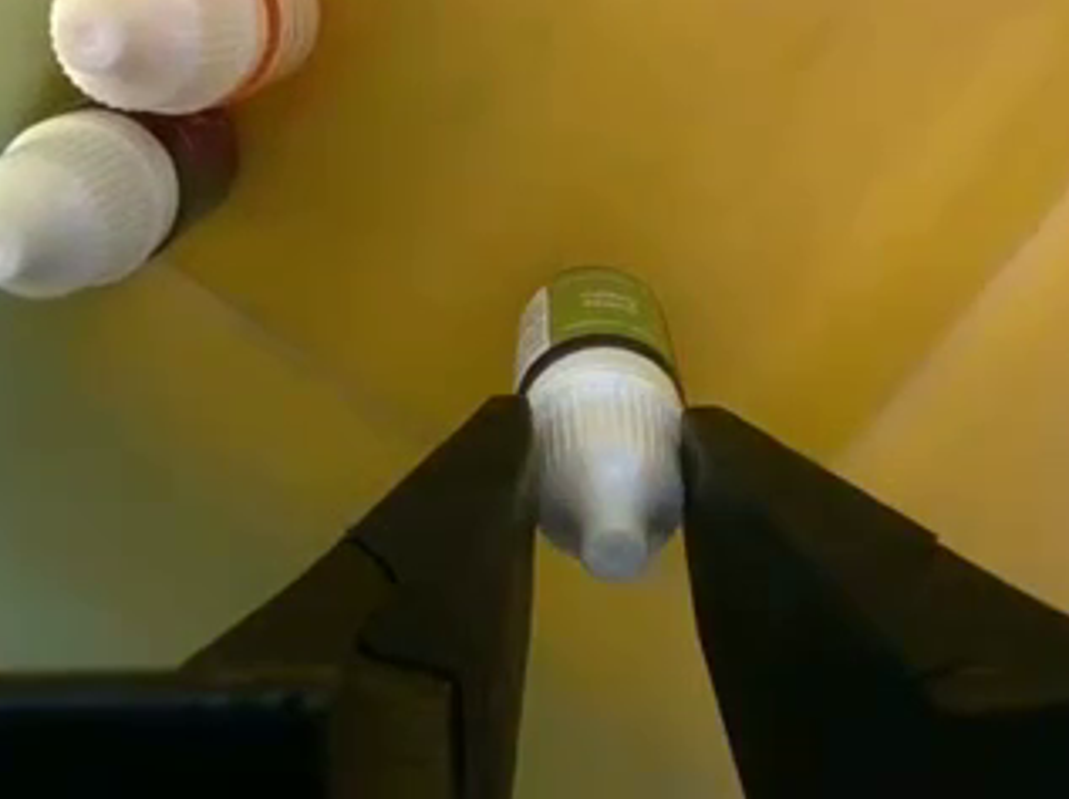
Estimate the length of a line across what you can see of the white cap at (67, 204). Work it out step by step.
True size ≈ 1.7 cm
Edge pixels: (67, 116), (67, 291)
Size in pixels = 291 − 116 = 175 px
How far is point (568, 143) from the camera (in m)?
0.140
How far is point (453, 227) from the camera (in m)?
0.144
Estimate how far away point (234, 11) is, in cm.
10.4
